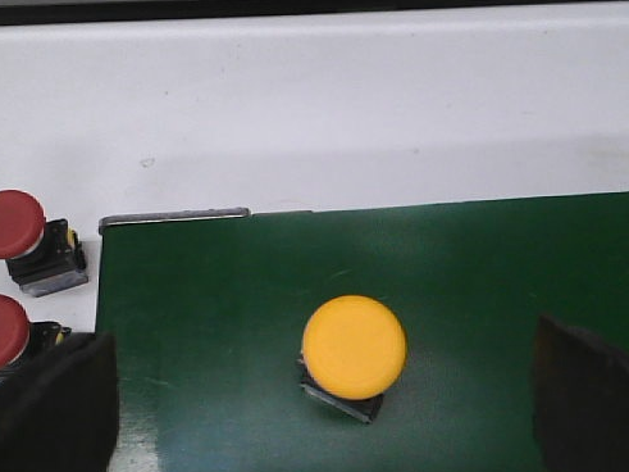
Find the depth of the spot at pixel (222, 144). Report lengths in cm. Tell me briefly. -> Estimated at 42.3 centimeters.
Which of the two, the spot at pixel (95, 453) or the spot at pixel (548, 266), is further from the camera? Answer in a sentence. -> I think the spot at pixel (548, 266).
Along the viewing direction, how far away is the spot at pixel (131, 54) (cm)? Answer in a sentence. -> It's 45.2 centimeters away.
For this image, is the spot at pixel (600, 255) less than 20 centimeters away from the camera? Reply YES or NO. -> NO
What's the distance to the spot at pixel (215, 327) from the camera position (cm)? Answer in a sentence. -> It's roughly 30.8 centimeters from the lens.
Does the spot at pixel (570, 232) fall at a range of less than 70 centimeters from the camera? Reply YES or NO. -> YES
